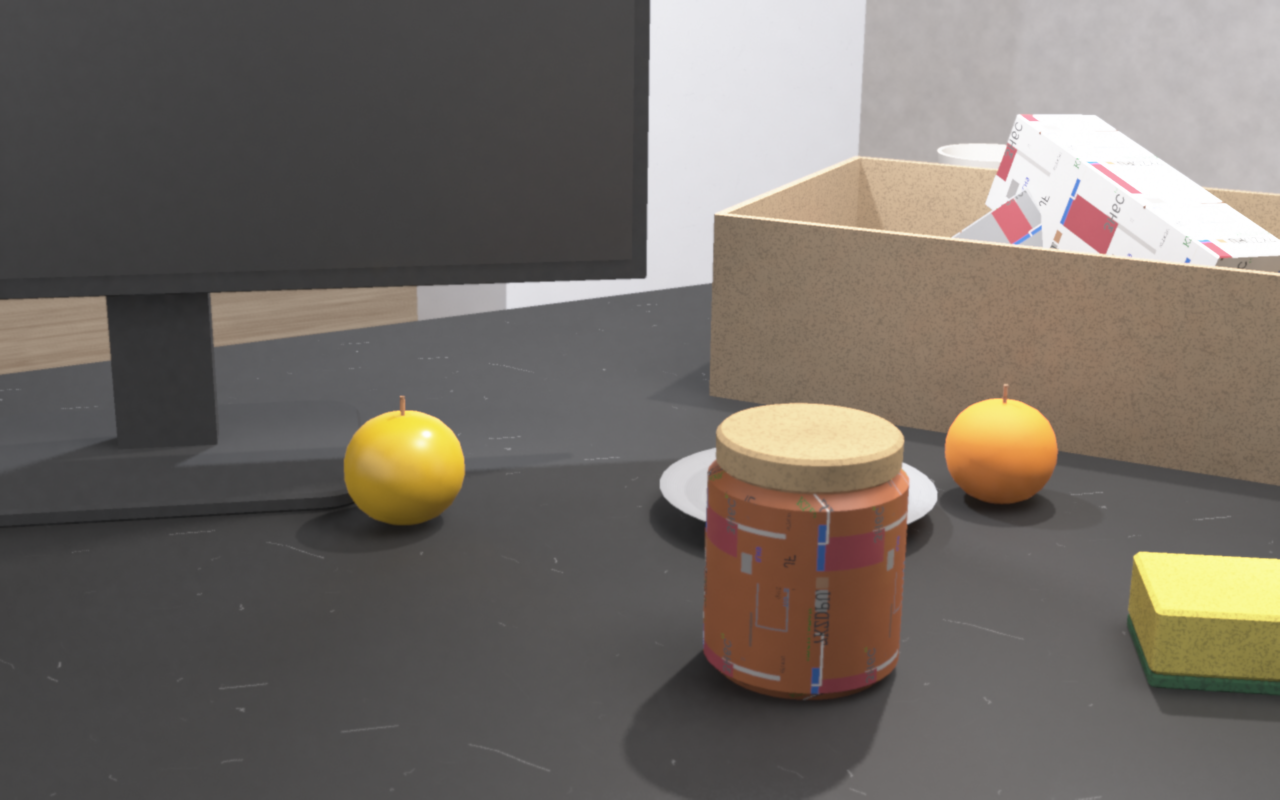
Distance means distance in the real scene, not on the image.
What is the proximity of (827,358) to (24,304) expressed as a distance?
3607 mm

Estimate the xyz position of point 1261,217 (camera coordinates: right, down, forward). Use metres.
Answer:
(0.427, -0.125, 1.185)

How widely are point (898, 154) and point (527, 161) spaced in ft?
11.373

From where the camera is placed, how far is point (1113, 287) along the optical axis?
3.242 feet

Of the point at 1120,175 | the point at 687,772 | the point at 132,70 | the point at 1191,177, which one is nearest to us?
the point at 687,772

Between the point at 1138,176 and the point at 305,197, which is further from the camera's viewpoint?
the point at 1138,176

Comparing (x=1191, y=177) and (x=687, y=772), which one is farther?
(x=1191, y=177)

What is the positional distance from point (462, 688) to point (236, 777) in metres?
0.108

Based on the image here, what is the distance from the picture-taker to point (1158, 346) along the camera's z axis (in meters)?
0.985

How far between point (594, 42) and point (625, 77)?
1.03 inches

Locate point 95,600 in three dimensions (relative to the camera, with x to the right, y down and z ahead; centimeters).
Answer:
(-25.4, 9.4, 80.5)

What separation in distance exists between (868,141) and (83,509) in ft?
11.968

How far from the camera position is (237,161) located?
0.935 meters

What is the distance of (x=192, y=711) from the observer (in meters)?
0.702

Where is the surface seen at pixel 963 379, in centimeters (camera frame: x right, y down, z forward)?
(19.6, -1.2, 104.4)

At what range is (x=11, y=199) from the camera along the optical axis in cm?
91.8

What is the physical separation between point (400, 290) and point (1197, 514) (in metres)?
3.675

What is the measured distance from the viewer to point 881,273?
105.0 centimetres

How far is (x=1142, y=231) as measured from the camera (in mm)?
1047

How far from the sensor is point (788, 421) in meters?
0.732

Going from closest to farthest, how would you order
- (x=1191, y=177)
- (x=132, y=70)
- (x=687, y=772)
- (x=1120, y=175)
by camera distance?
(x=687, y=772)
(x=132, y=70)
(x=1120, y=175)
(x=1191, y=177)

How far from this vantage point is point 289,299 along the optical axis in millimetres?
4365
